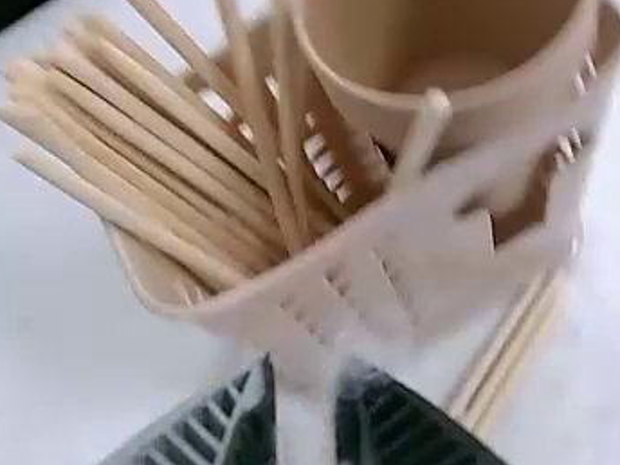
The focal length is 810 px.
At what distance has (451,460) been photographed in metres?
0.10

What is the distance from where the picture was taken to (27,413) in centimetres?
37.7

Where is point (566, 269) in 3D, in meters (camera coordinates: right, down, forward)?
(0.111, 0.016, 0.350)

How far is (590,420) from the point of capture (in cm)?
32.5

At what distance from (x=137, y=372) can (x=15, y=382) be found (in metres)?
0.06

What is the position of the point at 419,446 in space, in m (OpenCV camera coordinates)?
(0.014, 0.028, 0.108)

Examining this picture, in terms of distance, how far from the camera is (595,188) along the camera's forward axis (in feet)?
1.19

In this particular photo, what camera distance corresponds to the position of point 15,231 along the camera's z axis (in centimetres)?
41.5

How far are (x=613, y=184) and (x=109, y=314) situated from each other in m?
0.24

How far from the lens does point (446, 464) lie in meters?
0.10

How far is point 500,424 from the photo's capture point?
1.088ft

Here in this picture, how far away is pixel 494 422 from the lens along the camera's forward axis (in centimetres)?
33.2

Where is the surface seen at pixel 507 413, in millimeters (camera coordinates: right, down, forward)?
(81, 74, 333)

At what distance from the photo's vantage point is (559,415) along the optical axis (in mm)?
328
